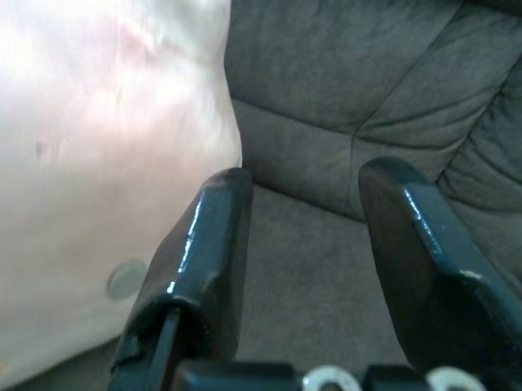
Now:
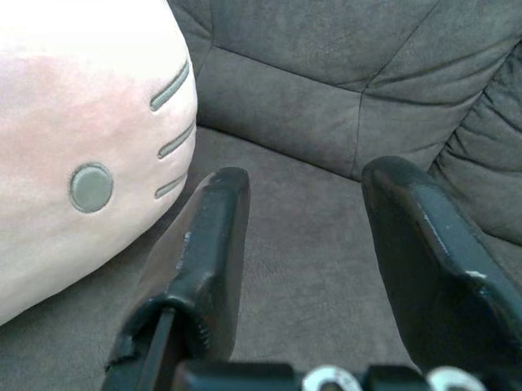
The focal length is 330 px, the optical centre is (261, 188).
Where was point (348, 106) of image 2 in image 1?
[341, 148]
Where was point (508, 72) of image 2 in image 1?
[490, 119]
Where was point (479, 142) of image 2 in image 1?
[467, 183]
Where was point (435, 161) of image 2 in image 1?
hidden
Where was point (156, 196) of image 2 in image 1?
moved
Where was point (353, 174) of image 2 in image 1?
[347, 212]
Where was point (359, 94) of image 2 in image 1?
[350, 137]
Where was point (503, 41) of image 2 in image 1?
[484, 92]
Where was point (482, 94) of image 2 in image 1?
[466, 138]
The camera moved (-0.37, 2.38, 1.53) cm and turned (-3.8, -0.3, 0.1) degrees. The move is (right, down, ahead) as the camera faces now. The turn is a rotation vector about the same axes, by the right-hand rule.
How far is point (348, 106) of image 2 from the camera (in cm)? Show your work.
Match in image 1: (341, 148)
Lens distortion: small
Without the rotation = (341, 148) rotated by (3.8, 0.3, -0.1) degrees = (344, 125)
Parallax in y = 125 - 106 = 19 px
Pixels from centre = 125 - 188 = -63 px
Depth = (focal length · move down - pixels from centre · move ahead) / parallax = (330 · 2.38 - (-63) · 1.53) / 19 = (785.4 - (-96.39)) / 19 = 881.79 / 19 = 46.4 cm
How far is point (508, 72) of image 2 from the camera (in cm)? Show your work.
Match in image 1: (490, 119)
Lens distortion: small
Without the rotation = (490, 119) rotated by (3.8, 0.3, -0.1) degrees = (496, 95)
Parallax in y = 95 - 72 = 23 px
Pixels from centre = 95 - 188 = -93 px
Depth = (focal length · move down - pixels from centre · move ahead) / parallax = (330 · 2.38 - (-93) · 1.53) / 23 = (785.4 - (-142.29)) / 23 = 927.69 / 23 = 40.3 cm
